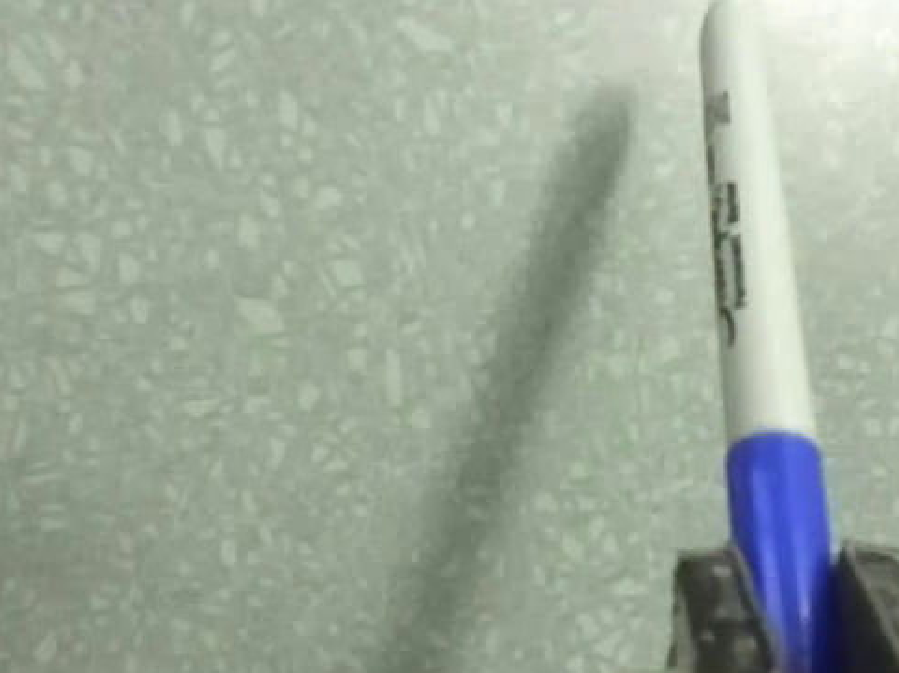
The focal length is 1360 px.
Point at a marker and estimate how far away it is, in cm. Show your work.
Position in the image: (781, 531)
Opposite edges: (723, 406), (811, 393)
Size in pixels = √((811 − 723)² + (406 − 393)²) = 89 px
True size ≈ 1.2 cm
Depth = focal length × true size ÷ size in pixels = 1360 × 1.2 ÷ 89 = 18.3 cm
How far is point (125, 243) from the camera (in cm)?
23.2
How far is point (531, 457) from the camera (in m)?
0.248
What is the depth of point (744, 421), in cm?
17.9
